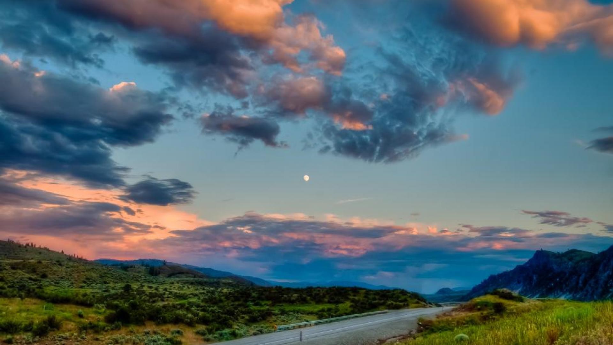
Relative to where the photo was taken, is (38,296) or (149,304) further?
(149,304)

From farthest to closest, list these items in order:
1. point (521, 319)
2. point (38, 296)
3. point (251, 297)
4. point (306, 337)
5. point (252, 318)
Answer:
point (251, 297) → point (252, 318) → point (38, 296) → point (306, 337) → point (521, 319)

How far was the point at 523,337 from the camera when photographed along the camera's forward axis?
30.9 feet

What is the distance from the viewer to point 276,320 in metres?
44.2

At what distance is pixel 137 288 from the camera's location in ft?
243

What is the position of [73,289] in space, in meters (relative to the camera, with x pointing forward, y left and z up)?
(63.69, 37.54, -18.83)

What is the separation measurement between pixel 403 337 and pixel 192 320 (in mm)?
18388

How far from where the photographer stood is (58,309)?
33.0 meters

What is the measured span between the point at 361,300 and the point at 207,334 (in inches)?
1484

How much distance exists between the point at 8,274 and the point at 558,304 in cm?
7942

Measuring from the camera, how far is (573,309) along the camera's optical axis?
13.6m

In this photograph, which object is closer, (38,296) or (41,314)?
(41,314)

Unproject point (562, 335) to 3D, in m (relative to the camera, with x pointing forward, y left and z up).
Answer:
(8.97, -5.81, -3.70)

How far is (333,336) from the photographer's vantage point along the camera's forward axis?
90.8ft

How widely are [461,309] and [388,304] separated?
16754 millimetres

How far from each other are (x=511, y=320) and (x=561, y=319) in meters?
5.67

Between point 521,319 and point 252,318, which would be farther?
point 252,318

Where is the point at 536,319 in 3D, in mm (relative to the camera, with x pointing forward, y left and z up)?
(12836, -7473, -4793)

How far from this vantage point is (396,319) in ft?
124

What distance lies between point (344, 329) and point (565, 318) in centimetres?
2303

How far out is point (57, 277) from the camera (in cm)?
7875

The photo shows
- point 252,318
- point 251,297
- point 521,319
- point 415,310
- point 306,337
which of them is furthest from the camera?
point 251,297

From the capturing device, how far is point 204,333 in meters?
32.4
